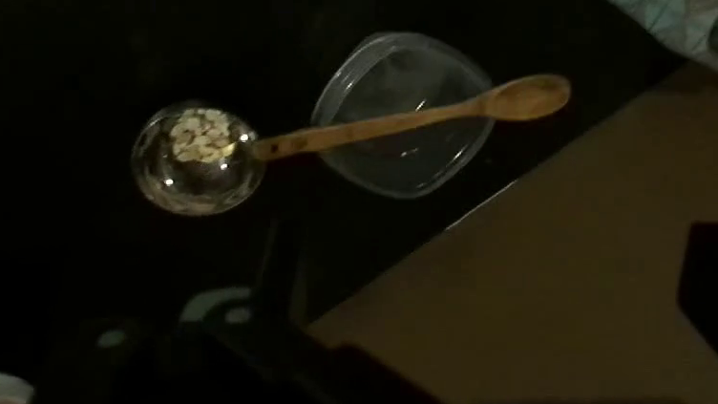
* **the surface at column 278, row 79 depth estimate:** 68.9 cm
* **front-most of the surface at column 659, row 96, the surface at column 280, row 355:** The surface at column 280, row 355
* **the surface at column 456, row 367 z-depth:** 75.9 cm
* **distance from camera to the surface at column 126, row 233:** 76.1 cm
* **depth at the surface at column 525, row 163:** 83.8 cm
